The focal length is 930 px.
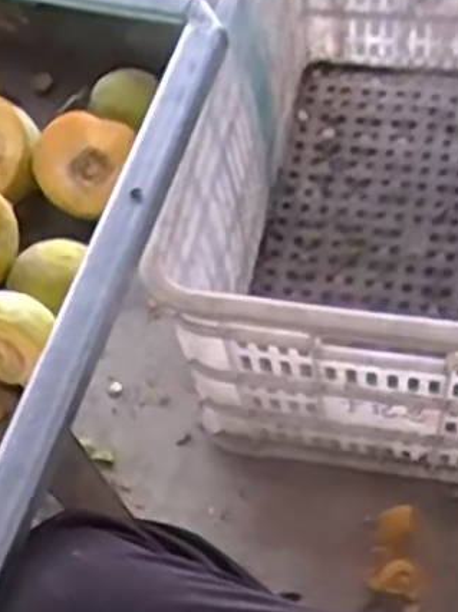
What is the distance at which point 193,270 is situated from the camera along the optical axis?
744 mm

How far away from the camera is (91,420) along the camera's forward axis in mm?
915

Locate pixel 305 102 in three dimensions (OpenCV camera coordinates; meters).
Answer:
(0.089, -0.232, 1.100)

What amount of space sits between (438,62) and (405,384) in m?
0.558

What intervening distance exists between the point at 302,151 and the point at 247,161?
0.746 ft

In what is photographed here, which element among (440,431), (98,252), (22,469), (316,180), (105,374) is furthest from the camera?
(316,180)

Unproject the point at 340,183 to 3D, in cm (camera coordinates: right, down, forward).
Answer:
(12.4, -13.4, 103.9)

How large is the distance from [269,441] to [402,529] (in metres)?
0.181

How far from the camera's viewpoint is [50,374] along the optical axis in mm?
427

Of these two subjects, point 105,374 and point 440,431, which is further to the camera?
point 105,374

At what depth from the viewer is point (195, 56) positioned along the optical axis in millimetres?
520

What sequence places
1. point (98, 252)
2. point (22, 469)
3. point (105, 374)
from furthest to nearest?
point (105, 374)
point (98, 252)
point (22, 469)

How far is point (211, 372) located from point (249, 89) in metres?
0.260

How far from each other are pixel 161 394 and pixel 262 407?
157mm

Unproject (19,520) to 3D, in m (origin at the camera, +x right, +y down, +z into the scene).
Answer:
(-0.090, 0.092, 0.398)

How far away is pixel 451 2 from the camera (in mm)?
1029

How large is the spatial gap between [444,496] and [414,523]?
60mm

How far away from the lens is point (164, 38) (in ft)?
1.824

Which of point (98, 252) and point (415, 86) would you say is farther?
point (415, 86)

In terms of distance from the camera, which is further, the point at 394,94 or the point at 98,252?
the point at 394,94

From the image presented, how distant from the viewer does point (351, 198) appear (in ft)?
3.363

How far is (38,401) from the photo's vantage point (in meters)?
0.421

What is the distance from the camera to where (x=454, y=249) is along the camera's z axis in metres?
0.989
